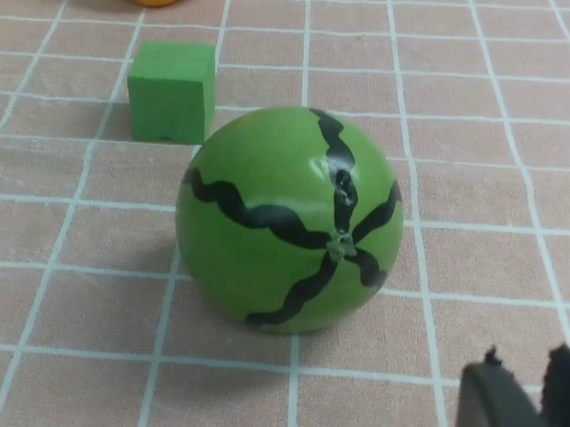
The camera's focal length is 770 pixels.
width of the watermelon: 2.9 inches
